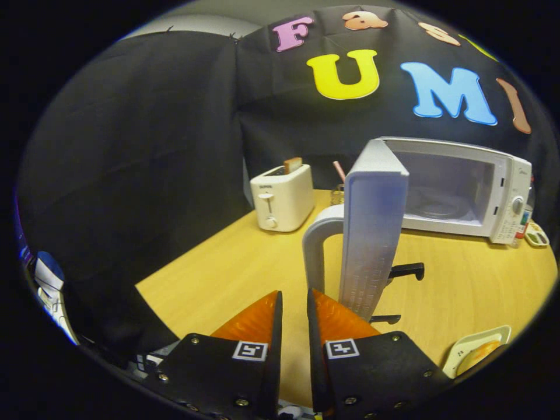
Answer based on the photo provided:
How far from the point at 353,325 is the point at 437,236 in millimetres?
422

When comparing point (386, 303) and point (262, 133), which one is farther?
point (262, 133)

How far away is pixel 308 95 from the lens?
68.2 centimetres

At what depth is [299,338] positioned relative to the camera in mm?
210

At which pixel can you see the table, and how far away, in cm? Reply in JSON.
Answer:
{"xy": [242, 274], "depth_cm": 38.0}

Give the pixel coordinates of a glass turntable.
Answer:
(438, 209)

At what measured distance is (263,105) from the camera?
31.74 inches

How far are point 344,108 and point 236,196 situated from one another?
70.4cm

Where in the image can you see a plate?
[464,347]

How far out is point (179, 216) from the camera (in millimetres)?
743

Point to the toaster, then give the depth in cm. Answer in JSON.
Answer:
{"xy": [282, 198], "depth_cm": 46.9}

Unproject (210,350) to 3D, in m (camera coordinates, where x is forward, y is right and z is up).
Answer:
(0.058, -0.033, -0.071)

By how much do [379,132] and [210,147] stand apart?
72.1 cm

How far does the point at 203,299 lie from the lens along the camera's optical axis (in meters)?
0.31

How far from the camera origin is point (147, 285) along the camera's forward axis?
0.36 m

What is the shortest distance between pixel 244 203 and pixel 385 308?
908mm

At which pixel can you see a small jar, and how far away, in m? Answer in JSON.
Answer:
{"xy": [337, 193], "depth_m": 0.575}

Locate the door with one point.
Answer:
(374,227)

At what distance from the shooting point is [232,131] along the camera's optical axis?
87.7 centimetres

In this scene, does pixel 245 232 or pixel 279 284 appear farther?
pixel 245 232

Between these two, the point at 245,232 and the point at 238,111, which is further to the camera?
the point at 238,111

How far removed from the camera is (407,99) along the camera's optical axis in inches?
17.98

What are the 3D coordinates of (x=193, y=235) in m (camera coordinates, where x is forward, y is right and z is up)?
(0.811, -0.398, -0.132)
